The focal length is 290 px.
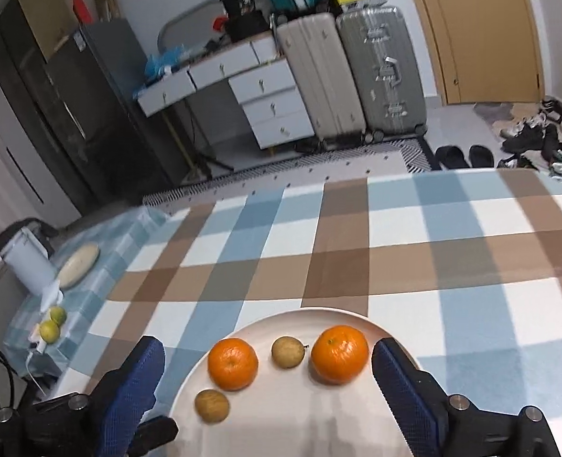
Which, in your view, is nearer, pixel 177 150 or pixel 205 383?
pixel 205 383

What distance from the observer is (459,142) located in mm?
1504

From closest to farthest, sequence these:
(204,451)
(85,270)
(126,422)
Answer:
(126,422) → (204,451) → (85,270)

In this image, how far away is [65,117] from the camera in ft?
5.84

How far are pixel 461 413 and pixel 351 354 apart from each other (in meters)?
0.12

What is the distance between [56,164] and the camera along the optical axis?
7.032ft

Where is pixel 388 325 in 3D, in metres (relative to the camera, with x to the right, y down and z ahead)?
(0.090, 0.078, 0.223)

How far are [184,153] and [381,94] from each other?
1.45 m

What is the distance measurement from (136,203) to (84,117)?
866 mm

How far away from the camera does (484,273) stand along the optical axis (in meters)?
0.22

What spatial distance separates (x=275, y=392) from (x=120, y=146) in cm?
218.6

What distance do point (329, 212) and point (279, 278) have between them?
117 millimetres

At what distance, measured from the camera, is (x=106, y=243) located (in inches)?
32.94

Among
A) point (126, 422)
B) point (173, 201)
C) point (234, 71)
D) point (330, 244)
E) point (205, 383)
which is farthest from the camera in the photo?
point (173, 201)

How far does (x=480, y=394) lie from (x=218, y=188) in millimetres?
1820

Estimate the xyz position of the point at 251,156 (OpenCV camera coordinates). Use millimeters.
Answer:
(-205, -515, 2049)

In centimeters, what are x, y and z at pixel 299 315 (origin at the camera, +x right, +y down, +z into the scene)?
(1.6, 7.1, 23.5)

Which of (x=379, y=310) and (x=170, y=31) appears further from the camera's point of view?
(x=170, y=31)

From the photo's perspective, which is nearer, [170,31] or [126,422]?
[126,422]

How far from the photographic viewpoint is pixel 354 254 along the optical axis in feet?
0.99

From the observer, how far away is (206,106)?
214.6cm

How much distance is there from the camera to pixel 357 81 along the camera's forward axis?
4.793 feet

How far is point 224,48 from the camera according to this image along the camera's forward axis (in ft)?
4.76
